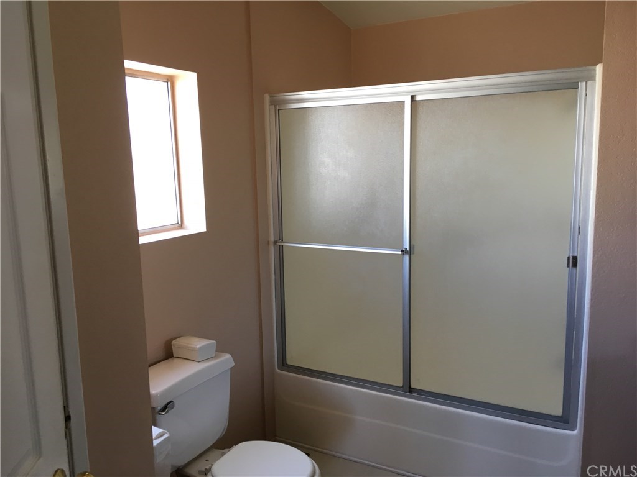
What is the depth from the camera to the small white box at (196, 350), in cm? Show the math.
Opposite edges: (171, 344), (216, 353)
True size parallel to the image plane ~ 18.9 cm
Size in pixels = sqrt((216 - 171)**2 + (353 - 344)**2) = 46 px
Focal length ~ 530 px
Depth = focal length * true size / size in pixels = 530 * 18.9 / 46 = 217.8 cm
